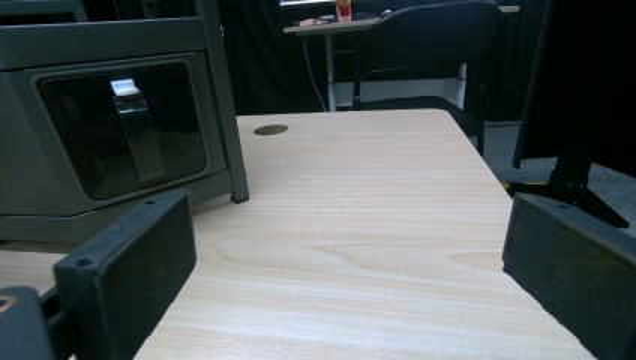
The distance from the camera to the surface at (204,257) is 274 mm.
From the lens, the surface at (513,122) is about 2236 mm away.
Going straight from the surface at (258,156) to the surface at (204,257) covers 235 mm.
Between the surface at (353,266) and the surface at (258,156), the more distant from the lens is the surface at (258,156).
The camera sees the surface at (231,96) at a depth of 312 mm.
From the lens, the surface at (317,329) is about 199 mm away.
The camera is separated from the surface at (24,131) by 233 mm.
